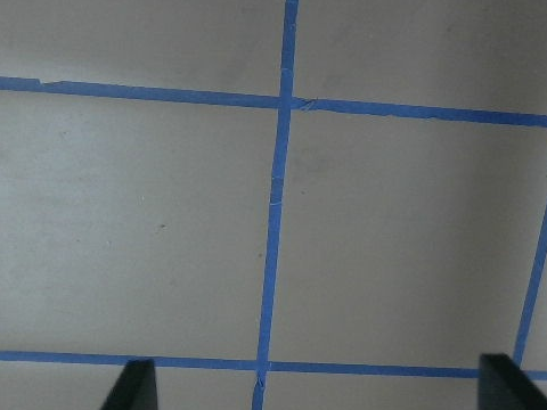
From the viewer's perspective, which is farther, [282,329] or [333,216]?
[282,329]

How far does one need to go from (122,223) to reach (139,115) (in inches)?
3.64

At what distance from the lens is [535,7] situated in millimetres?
406

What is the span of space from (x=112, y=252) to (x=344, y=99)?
0.231m

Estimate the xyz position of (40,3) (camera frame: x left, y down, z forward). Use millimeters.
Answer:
(173, -150, 387)

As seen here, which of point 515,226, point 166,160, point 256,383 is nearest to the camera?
point 166,160

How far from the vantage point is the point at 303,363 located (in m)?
0.492

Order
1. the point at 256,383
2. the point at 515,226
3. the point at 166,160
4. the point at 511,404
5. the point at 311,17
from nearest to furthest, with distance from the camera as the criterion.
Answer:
the point at 511,404 < the point at 311,17 < the point at 166,160 < the point at 515,226 < the point at 256,383

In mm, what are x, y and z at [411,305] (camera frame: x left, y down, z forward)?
(-124, 90, 479)

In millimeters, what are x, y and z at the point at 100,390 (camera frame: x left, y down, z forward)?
(156, 168, 490)

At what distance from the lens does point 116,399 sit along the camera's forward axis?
0.125 meters

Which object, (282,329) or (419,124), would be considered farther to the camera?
(282,329)

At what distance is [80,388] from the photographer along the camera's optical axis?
488 mm

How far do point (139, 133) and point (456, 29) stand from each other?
10.34 inches

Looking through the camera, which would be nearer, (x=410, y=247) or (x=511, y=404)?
(x=511, y=404)

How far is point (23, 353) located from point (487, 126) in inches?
17.47

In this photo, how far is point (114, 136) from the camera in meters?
0.420

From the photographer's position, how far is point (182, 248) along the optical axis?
0.452m

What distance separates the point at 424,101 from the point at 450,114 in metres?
0.025

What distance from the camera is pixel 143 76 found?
40.7 cm

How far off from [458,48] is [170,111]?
9.17 inches

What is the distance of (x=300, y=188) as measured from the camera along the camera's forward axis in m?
0.441

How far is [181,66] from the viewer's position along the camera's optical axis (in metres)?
0.406
